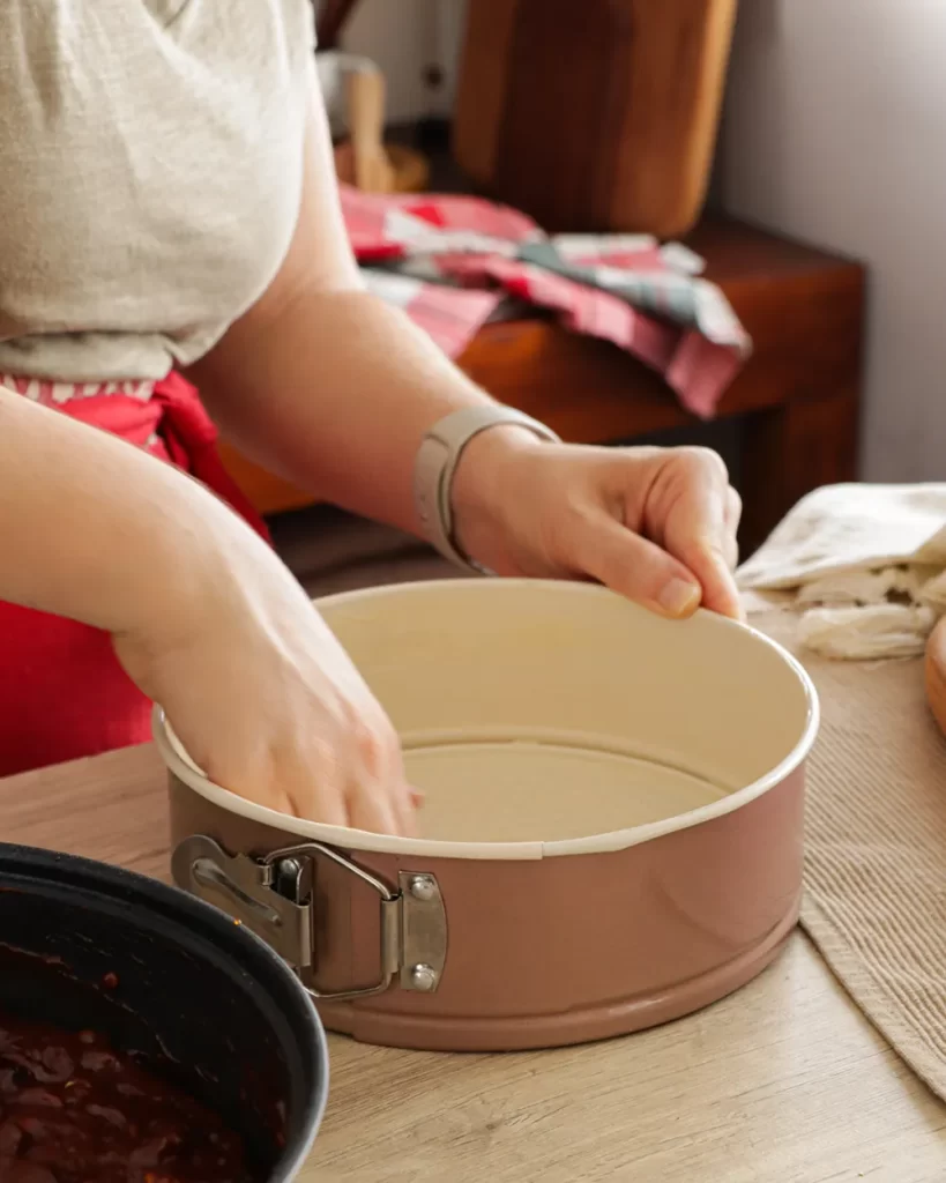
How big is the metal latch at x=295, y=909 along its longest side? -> 0.09 metres
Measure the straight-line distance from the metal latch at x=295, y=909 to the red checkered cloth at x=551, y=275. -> 1.11 metres
